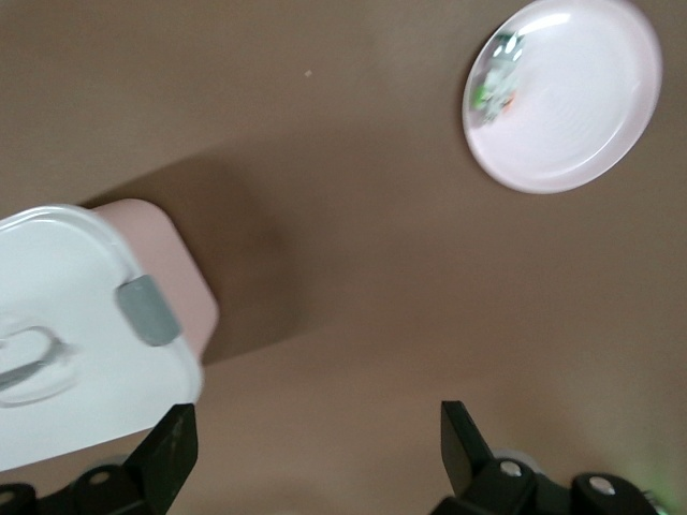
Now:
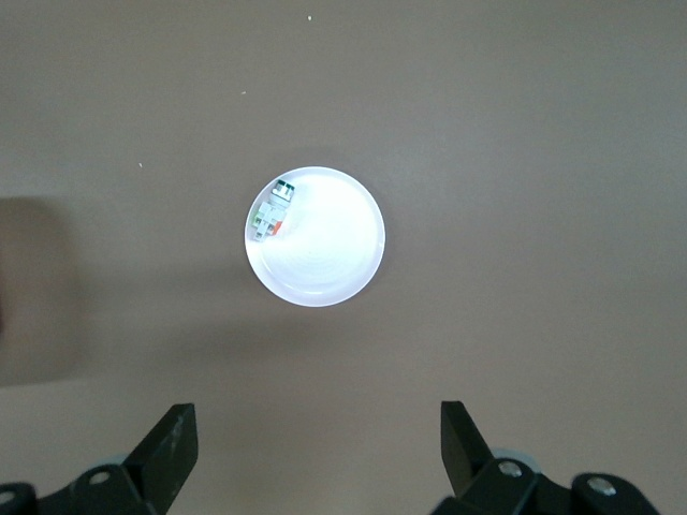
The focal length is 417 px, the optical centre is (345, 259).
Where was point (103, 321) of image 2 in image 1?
[316, 268]
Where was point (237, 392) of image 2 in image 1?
[480, 305]
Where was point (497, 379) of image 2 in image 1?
out of view
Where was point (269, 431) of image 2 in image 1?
[522, 337]
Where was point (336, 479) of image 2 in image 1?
[604, 368]
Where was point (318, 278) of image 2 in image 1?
[561, 152]
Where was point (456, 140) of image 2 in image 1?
out of view
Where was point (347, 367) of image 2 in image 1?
[607, 249]
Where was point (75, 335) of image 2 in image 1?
[291, 289]
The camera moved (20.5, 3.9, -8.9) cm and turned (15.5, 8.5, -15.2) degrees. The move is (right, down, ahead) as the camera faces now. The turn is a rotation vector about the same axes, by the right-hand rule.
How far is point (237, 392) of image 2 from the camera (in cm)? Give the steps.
Same point in image 1: (480, 305)
Lens distortion: small
Corrected for the turn = (480, 305) rotated by (-15.5, -8.5, 15.2) degrees = (390, 449)
Shift in x = 390 - 237 = 153 px
Pixels from centre = 390 - 345 = 45 px
Depth = (focal length × move right - pixels from centre × move ahead) / shift = (417 × 20.5 - 45 × (-8.9)) / 153 = (8548.5 - (-400.5)) / 153 = 8949 / 153 = 58.5 cm
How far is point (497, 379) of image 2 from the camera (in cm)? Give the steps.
Same point in image 1: out of view, so can't triangulate
Depth by eye ≈ 58.8 cm
